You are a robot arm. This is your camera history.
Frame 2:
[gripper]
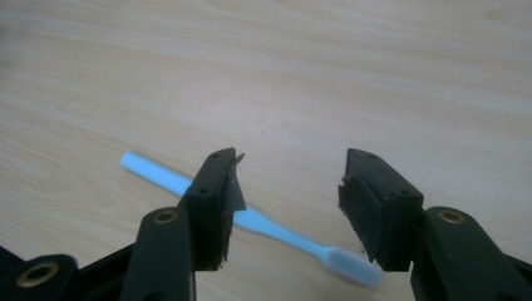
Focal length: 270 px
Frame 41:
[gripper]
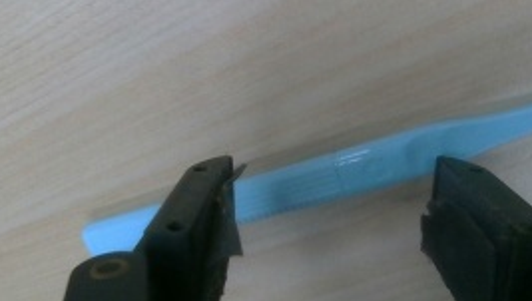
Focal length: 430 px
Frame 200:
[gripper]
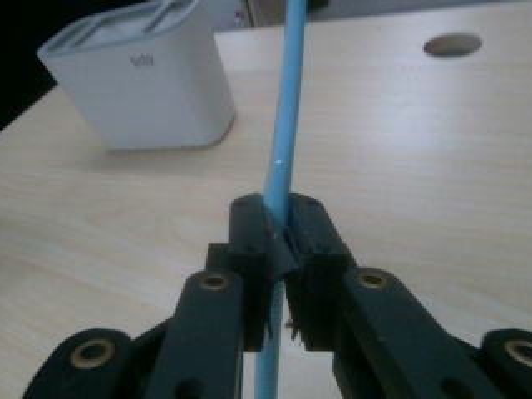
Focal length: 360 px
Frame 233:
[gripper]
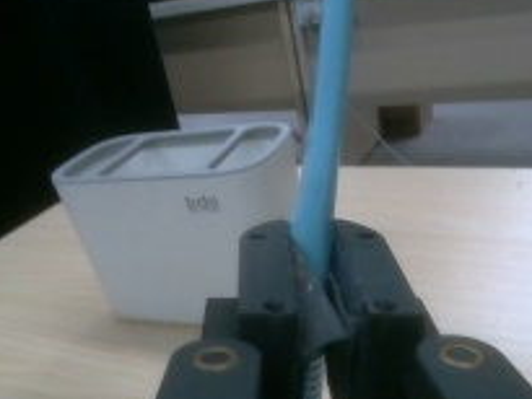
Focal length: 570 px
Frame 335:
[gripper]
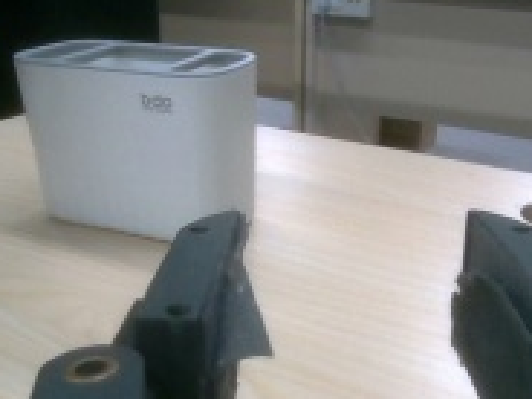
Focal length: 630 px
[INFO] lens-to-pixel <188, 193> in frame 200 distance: 30 cm.
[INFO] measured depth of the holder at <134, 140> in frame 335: 39 cm.
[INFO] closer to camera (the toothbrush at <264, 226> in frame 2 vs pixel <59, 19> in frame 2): The toothbrush at <264, 226> in frame 2.
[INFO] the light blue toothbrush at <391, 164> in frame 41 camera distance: 12 cm.
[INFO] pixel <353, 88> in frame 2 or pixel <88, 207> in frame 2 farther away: Pixel <88, 207> in frame 2.
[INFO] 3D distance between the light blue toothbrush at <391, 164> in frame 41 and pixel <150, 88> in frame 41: 7 cm.
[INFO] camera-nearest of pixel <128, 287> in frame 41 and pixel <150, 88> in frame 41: Pixel <128, 287> in frame 41.
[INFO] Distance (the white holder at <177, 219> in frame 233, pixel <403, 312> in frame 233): 26 cm.
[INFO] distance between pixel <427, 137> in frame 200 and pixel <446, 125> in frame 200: 2 cm.
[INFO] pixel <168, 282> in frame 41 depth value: 7 cm.
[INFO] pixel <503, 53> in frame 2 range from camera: 17 cm.
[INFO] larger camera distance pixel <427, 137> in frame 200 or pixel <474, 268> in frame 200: Pixel <427, 137> in frame 200.
